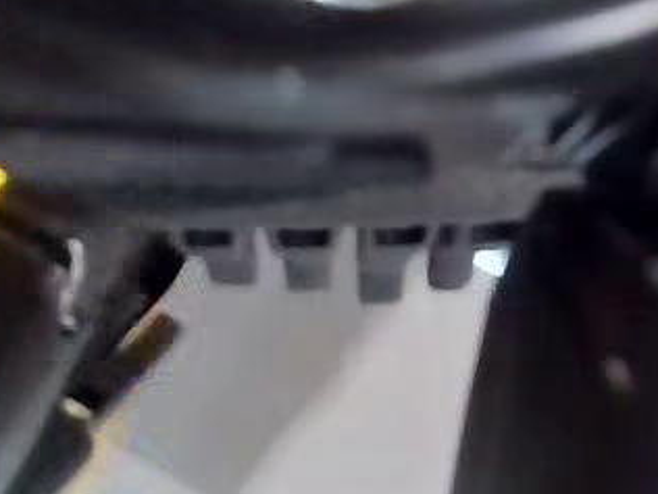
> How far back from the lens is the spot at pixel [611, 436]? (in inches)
1.8 in.
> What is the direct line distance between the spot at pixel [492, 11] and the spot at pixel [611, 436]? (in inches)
1.3 in.
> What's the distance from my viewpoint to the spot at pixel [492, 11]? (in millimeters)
47 mm.
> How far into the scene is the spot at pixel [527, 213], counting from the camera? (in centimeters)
6.6 cm.
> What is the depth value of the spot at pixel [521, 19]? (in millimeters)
47 mm.
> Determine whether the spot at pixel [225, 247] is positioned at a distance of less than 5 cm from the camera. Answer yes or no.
No.
